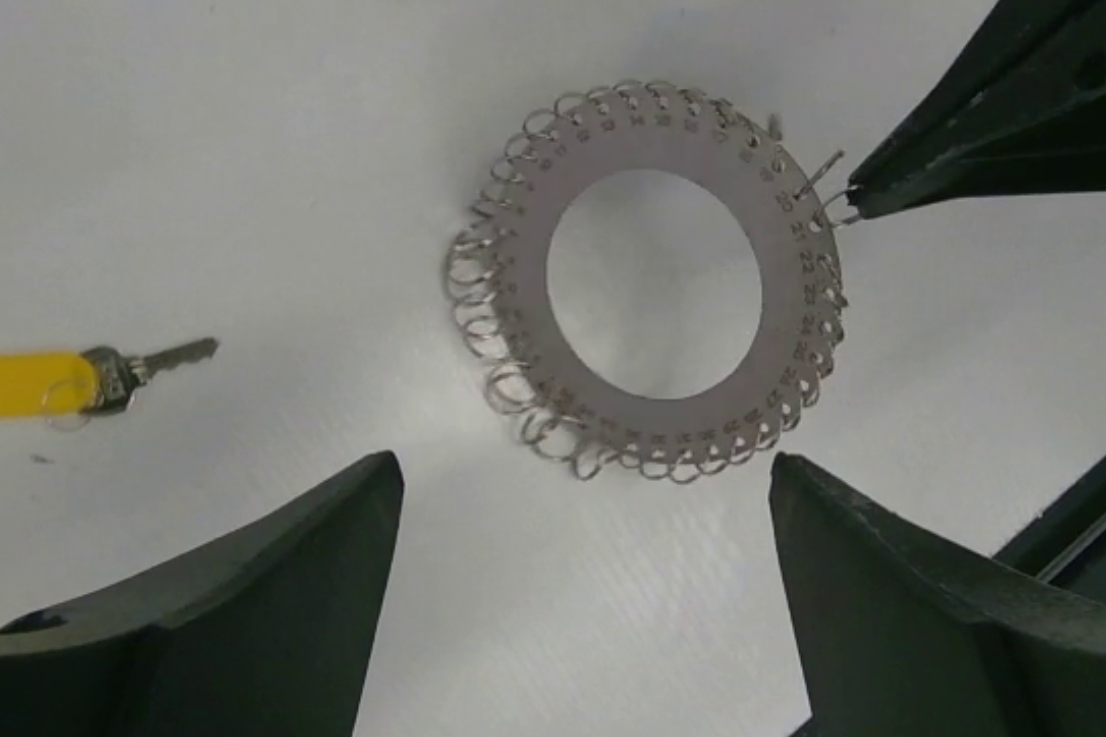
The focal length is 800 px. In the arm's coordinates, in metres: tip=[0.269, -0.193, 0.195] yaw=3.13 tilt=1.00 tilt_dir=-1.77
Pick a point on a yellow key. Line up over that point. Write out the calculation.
Yellow key: at (31, 385)
Spot straight below the gripper: (463, 458)
Offset right in the picture ≈ -0.153 m
Offset up in the picture ≈ 0.026 m
Picture right, in the arm's axes = (cos(yaw), sin(yaw)) = (cos(3.13), sin(3.13)) = (-1.000, 0.012)
Picture up, in the arm's axes = (-sin(yaw), cos(yaw)) = (-0.012, -1.000)
Move = offset right · picture right + offset up · picture up = -0.153 · (-1.000, 0.012) + 0.026 · (-0.012, -1.000) = (0.153, -0.028) m
New position = tip + move = (0.269, -0.193) + (0.153, -0.028) = (0.422, -0.221) m
Distance to move = √(0.153² + (-0.028)²) = 0.156 m
Lined up before moving (within 0.02 m)? 0.156 ≥ 0.02, so no
